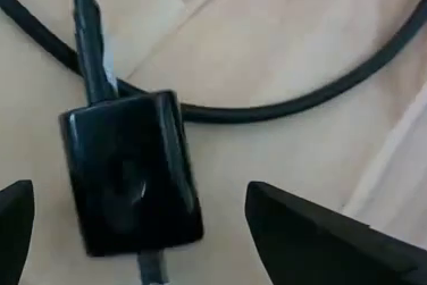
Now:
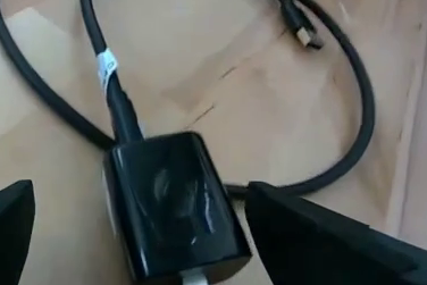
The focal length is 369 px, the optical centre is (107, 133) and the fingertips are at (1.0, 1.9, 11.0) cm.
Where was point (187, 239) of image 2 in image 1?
[136, 225]
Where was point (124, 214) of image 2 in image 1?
[78, 194]
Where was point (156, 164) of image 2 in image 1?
[111, 138]
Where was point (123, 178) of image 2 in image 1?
[77, 154]
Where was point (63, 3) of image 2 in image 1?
out of view
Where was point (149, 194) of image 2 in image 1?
[102, 176]
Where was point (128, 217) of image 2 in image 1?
[82, 198]
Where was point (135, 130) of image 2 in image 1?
[100, 74]
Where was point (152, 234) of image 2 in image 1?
[103, 216]
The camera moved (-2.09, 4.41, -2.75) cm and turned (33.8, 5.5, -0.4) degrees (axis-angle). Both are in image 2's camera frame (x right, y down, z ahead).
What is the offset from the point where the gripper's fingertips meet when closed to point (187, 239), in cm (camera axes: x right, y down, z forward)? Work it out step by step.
In image 1: (136, 225)
Lens distortion: small
With the camera's turn undone = (136, 225) rotated by (-33.8, -5.5, 0.4) degrees = (102, 539)
Shift in y = 539 - 239 = 300 px
Pixels from centre = 539 - 133 = 406 px
Depth = (focal length × move down - pixels from centre × move ahead) / shift = (369 × 4.41 - 406 × (-2.75)) / 300 = (1627.29 - (-1116.5)) / 300 = 2743.79 / 300 = 9.1 cm
Right of the camera = (x - centre x) × depth / focal length = (187 - 107) × 9.1 / 369 = 2.0 cm
Down from the camera = (y - centre y) × depth / focal length = (239 - 133) × 9.1 / 369 = 2.6 cm
From the fingertips = (right, down, depth) - fingertips = (2.0, 2.6, 9.1) - (1.0, 1.9, 11.0) = (1.0, 0.7, -1.9) cm
Would closing now pinch that exact spot? yes
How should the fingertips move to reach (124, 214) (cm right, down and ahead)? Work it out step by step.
In image 1: (78, 194)
Lens distortion: small
With the camera's turn undone = (78, 194) rotated by (-33.8, -5.5, 0.4) degrees = (22, 483)
Shift in y = 483 - 214 = 269 px
Pixels from centre = 483 - 133 = 350 px
Depth = (focal length × move down - pixels from centre × move ahead) / shift = (369 × 4.41 - 350 × (-2.75)) / 269 = (1627.29 - (-962.5)) / 269 = 2589.79 / 269 = 9.6 cm
Right of the camera = (x - centre x) × depth / focal length = (124 - 107) × 9.6 / 369 = 0.4 cm
Down from the camera = (y - centre y) × depth / focal length = (214 - 133) × 9.6 / 369 = 2.1 cm
From the fingertips = (right, down, depth) - fingertips = (0.4, 2.1, 9.6) - (1.0, 1.9, 11.0) = (-0.6, 0.2, -1.4) cm
Would closing now pinch that exact spot? yes
